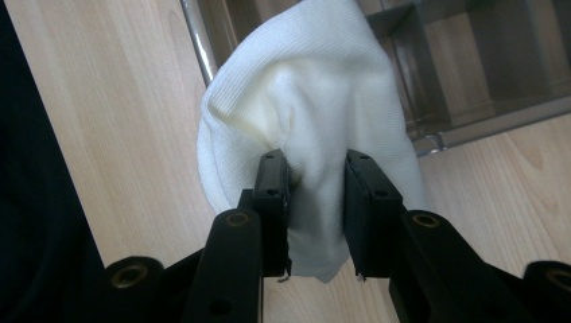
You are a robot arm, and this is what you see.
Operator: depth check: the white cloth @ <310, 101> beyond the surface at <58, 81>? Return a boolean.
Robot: False
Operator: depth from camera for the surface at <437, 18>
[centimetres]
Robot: Estimated at 21.2 cm.
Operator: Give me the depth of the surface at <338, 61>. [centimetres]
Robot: Somewhere near 9.7 cm.
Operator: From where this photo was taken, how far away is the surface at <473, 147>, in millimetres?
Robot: 219 mm or so.
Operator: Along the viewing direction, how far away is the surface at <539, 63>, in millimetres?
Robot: I'd say 187 mm.
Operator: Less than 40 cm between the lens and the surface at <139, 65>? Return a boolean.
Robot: True
